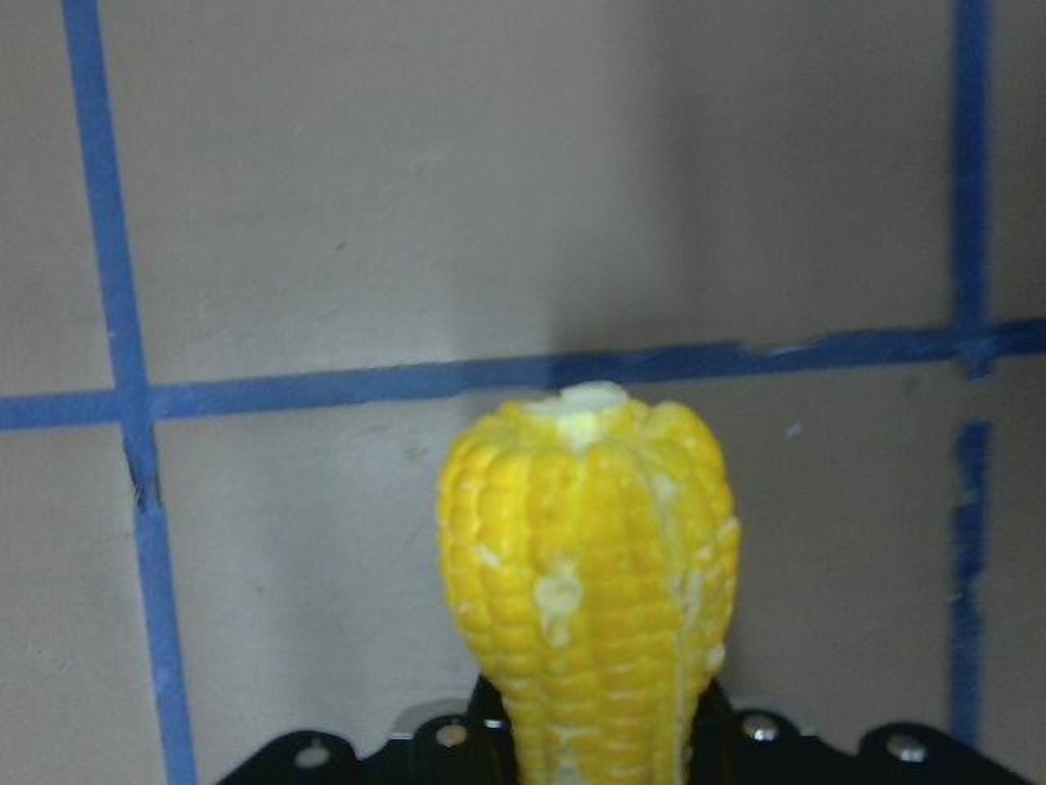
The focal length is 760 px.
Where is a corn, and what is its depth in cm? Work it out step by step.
Location: (590, 532)
Edges: (445, 583), (734, 583)
Size in pixels = 734 - 445 = 289 px
True size ≈ 4.9 cm
Distance from the camera = focal length × true size / size in pixels = 760 × 4.9 / 289 = 12.9 cm
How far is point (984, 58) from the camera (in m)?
0.197
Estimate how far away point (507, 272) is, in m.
0.210
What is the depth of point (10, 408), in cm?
21.8
